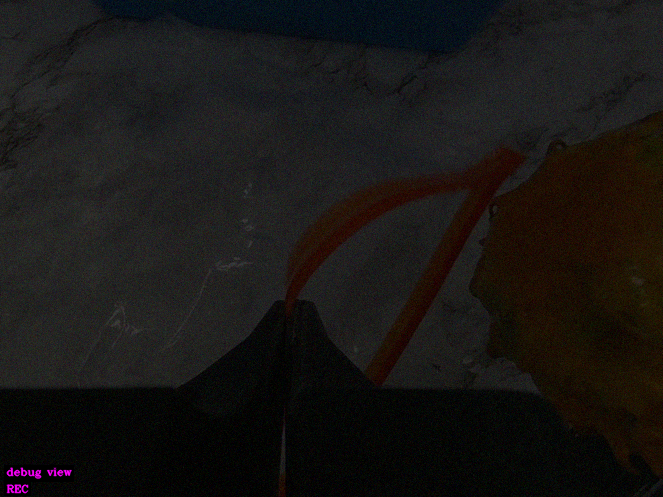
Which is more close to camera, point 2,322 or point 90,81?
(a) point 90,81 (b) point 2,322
(b)
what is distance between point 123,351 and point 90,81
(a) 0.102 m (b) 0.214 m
(b)
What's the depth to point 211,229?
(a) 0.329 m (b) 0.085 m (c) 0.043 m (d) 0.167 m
(a)
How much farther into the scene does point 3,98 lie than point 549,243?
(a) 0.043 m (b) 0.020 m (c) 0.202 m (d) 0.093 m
(c)
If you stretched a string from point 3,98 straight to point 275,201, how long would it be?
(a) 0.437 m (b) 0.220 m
(b)
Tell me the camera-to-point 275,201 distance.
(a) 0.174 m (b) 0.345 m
(b)
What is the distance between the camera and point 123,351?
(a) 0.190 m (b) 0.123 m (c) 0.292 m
(c)
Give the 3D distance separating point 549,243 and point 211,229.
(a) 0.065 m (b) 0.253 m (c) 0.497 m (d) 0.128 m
(b)
